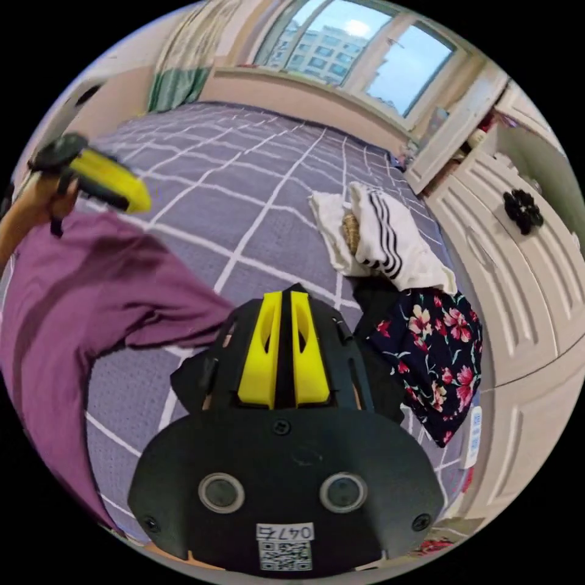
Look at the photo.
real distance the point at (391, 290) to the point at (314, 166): 53.6 cm
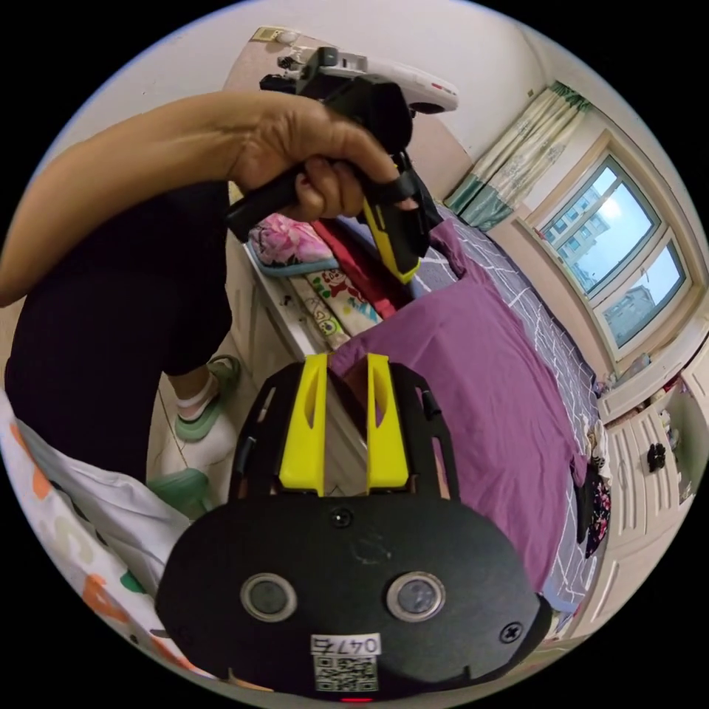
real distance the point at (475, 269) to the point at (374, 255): 44.9 cm
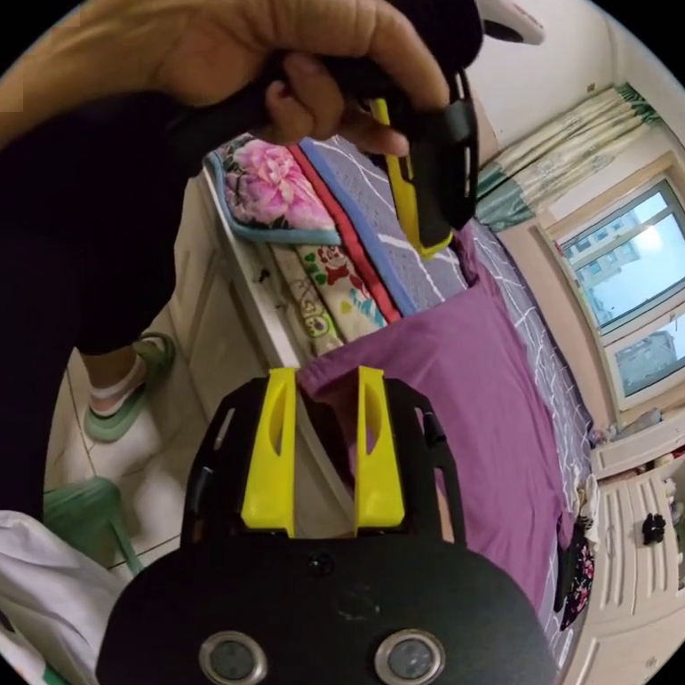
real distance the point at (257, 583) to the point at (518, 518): 37.0 cm
